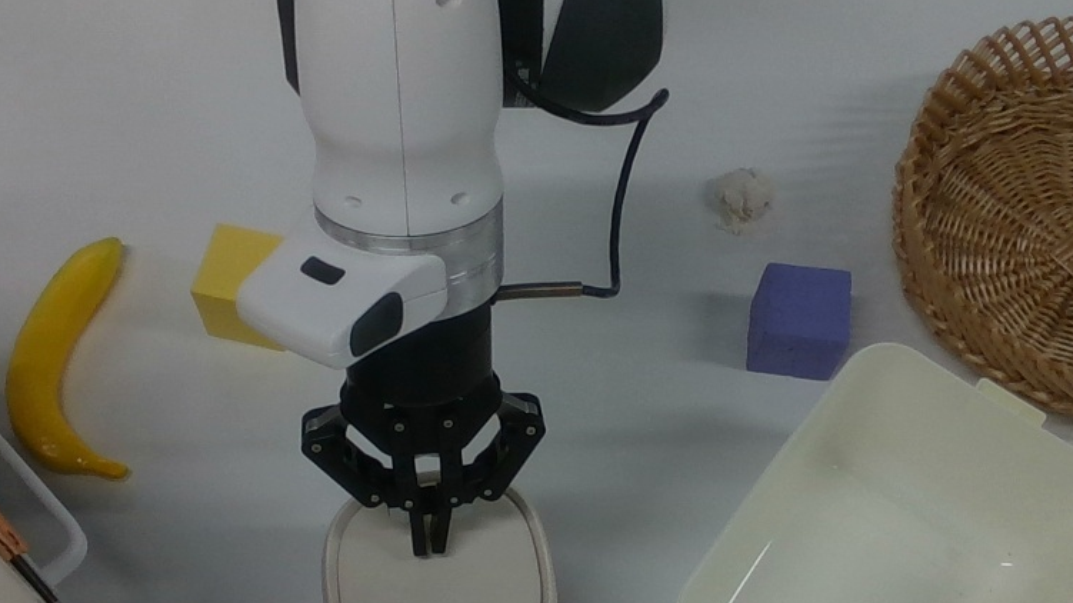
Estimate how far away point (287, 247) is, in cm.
57.1
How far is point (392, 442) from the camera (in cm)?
65.4
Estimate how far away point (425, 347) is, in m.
0.60
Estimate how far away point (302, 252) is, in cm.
56.7
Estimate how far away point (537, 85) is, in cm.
60.7
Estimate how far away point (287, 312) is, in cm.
54.7
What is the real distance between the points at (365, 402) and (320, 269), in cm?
10.5
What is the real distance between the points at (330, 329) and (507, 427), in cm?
16.2
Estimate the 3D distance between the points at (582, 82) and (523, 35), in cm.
3.8
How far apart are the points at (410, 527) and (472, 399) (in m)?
0.10
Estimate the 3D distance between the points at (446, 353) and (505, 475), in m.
0.11
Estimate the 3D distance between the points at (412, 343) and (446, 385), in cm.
3.1
